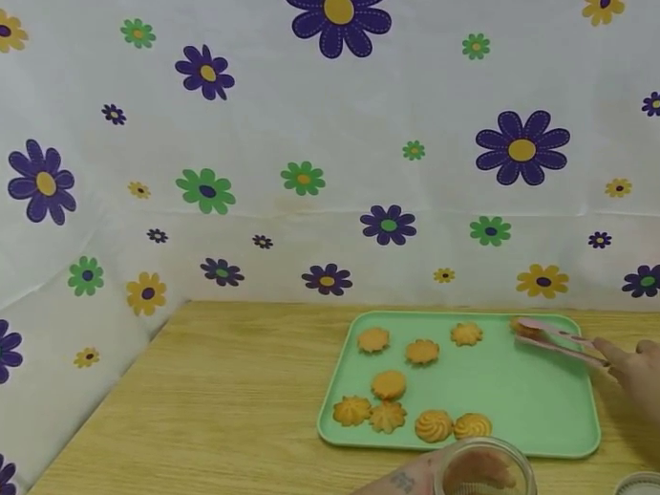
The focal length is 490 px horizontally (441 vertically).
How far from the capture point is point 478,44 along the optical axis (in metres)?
0.45

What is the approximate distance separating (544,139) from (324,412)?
16.30 inches

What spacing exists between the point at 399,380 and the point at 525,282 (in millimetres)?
221

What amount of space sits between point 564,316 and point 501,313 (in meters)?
0.09

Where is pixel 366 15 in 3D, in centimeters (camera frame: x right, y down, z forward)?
(3.4, -23.9, 46.2)

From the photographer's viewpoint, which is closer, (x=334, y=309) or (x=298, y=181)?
(x=298, y=181)

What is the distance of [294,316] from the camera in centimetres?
74.6

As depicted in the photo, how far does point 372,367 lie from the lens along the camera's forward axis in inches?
23.77

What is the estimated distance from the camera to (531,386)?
0.52 m

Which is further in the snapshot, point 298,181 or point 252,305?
point 252,305

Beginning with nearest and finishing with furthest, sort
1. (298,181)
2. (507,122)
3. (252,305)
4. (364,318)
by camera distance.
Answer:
(507,122) < (298,181) < (364,318) < (252,305)

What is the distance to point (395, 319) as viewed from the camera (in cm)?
66.1

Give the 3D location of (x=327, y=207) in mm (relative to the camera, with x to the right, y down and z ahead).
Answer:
(-1, -55, 628)

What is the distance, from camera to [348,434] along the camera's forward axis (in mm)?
534

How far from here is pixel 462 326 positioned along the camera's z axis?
0.63 m

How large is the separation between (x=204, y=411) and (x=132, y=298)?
0.715ft

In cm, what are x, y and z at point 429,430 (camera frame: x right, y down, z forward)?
(10.5, 21.7, 50.8)

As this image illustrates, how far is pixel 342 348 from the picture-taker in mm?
646

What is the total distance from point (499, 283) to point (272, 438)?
13.69 inches

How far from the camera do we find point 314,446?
536 mm

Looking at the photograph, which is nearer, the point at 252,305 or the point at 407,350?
the point at 407,350

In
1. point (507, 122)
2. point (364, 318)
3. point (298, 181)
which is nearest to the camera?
point (507, 122)

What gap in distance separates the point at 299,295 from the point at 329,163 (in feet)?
0.83
